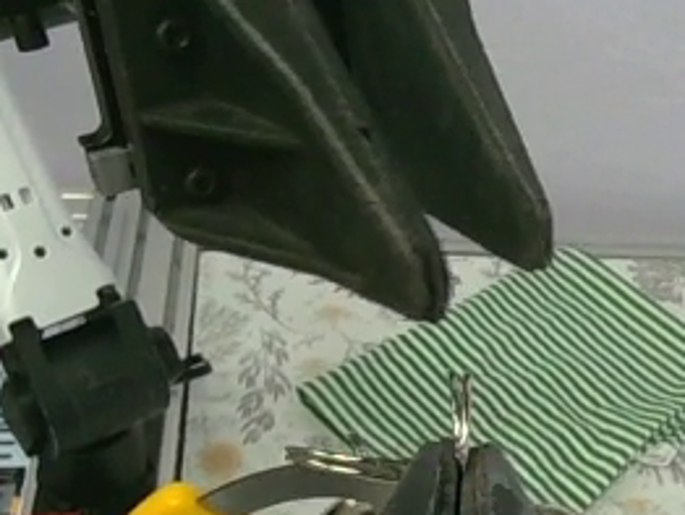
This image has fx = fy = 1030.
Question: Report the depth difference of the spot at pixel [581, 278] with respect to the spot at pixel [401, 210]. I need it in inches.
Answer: 25.2

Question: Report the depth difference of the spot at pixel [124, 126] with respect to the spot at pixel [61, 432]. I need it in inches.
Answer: -12.7

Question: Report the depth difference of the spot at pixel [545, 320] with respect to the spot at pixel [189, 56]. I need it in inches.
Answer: 22.2

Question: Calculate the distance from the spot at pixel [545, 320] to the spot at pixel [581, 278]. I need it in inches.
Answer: 2.3

